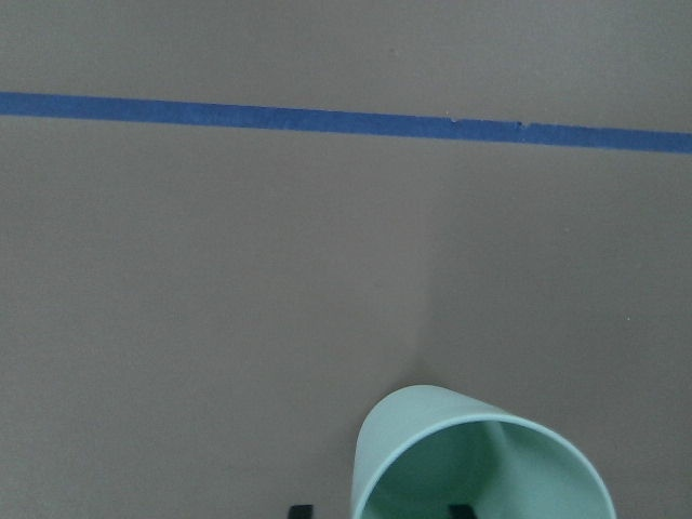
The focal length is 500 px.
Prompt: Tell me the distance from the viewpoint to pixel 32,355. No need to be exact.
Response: Approx. 21 centimetres.

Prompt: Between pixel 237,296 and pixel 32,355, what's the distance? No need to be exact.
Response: Approx. 9 centimetres.

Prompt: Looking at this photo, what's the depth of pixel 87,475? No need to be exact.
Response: Approx. 21 centimetres.

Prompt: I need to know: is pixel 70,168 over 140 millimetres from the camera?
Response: Yes.

